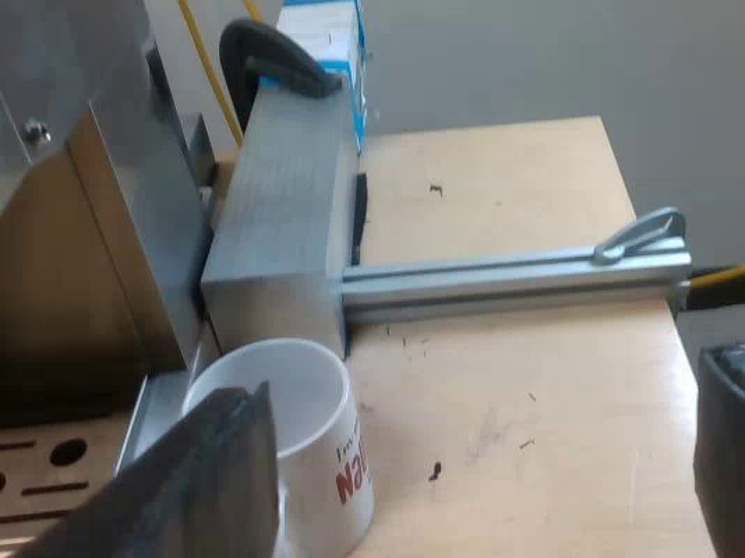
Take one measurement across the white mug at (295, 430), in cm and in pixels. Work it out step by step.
Actual size ~ 11.8 cm
Edges: (236, 349), (367, 528)
Size in the image = sqrt((367 - 236)**2 + (528 - 349)**2) = 222 px
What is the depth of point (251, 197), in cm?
58.9
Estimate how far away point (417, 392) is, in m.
0.54
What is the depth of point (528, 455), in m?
0.49
